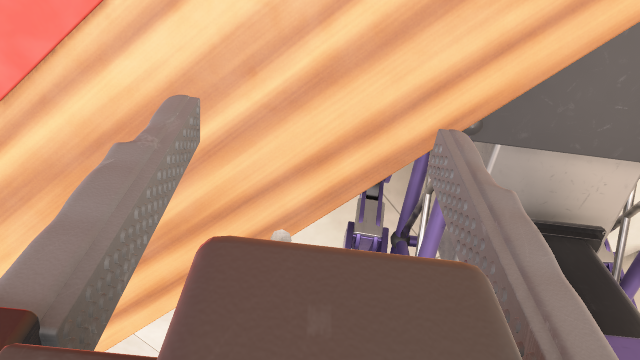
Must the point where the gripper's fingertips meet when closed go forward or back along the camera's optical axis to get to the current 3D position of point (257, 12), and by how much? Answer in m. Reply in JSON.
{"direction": "forward", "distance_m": 0.173}

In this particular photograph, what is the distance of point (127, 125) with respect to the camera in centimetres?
38.7

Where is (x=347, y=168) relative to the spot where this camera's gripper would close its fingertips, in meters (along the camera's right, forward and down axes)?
(0.024, 0.237, 0.006)

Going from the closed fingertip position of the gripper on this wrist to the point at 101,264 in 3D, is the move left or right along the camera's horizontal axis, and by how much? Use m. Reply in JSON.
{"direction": "left", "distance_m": 0.040}

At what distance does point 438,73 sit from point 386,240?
1.643 feet

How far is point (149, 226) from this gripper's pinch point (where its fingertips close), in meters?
0.07

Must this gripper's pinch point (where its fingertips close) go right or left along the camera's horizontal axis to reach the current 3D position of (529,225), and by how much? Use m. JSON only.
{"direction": "right", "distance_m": 0.052}

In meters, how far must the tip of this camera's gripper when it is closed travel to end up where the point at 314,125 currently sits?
0.22

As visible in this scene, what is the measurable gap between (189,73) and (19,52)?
0.12 m

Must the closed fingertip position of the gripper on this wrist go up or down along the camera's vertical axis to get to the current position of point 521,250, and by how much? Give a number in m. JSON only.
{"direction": "down", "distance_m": 0.032}

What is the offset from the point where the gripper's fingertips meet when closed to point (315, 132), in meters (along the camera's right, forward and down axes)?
(-0.003, 0.220, -0.022)

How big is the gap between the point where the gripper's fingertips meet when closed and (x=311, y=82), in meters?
0.21

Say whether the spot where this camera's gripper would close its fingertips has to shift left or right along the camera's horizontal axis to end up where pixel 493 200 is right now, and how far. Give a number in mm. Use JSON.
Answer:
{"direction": "right", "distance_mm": 46}

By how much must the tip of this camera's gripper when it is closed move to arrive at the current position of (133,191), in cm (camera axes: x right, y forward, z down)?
(-4.2, -5.8, 1.8)

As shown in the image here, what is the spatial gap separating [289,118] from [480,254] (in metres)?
0.28

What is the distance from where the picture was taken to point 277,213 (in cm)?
43.0

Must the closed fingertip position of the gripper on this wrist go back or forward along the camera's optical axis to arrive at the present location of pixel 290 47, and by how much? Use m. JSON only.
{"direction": "forward", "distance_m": 0.185}

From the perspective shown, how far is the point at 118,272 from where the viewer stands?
100 mm

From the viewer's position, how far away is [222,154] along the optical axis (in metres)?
0.40

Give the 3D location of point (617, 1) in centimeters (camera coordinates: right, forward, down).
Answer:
(20.5, 33.3, -12.3)
